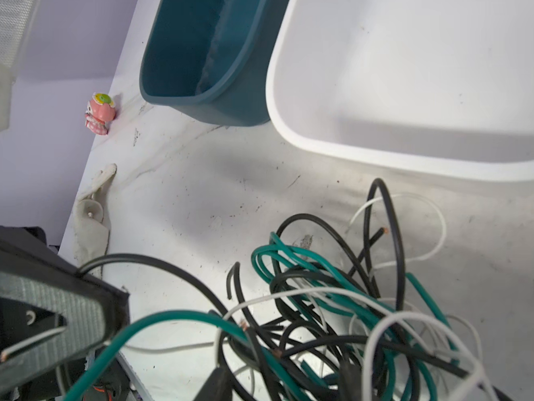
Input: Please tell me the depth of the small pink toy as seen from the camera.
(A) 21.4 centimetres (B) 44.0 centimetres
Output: (B) 44.0 centimetres
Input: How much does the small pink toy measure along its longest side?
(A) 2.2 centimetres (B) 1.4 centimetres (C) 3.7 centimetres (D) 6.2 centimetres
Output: (D) 6.2 centimetres
